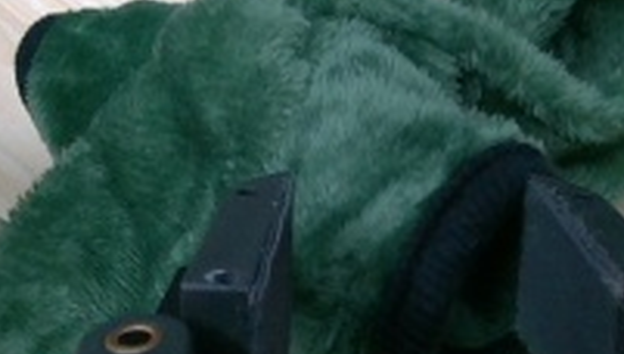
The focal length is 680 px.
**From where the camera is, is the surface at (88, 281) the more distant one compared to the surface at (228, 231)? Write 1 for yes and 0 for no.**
1

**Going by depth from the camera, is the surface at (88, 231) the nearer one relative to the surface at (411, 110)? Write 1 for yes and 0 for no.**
0

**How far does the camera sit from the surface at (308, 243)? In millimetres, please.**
96 mm

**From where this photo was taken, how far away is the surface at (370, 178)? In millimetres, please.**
97 mm

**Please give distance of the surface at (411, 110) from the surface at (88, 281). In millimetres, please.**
73 mm

